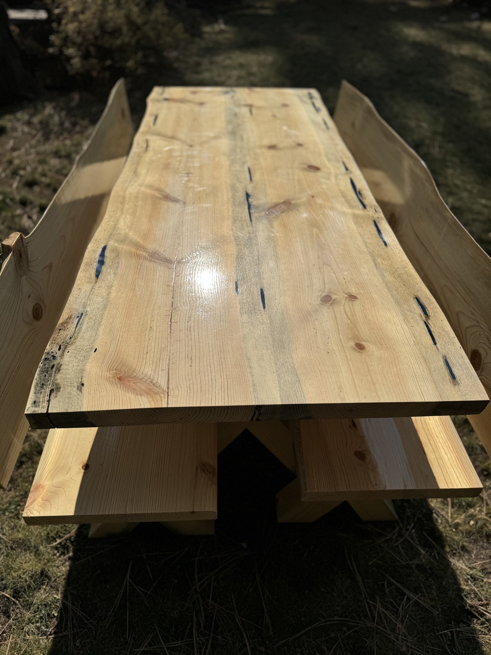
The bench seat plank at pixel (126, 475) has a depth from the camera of 116.1 centimetres.
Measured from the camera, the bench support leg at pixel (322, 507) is 131.2 centimetres away.
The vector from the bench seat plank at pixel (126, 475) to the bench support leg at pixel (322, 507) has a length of 40.7 centimetres.
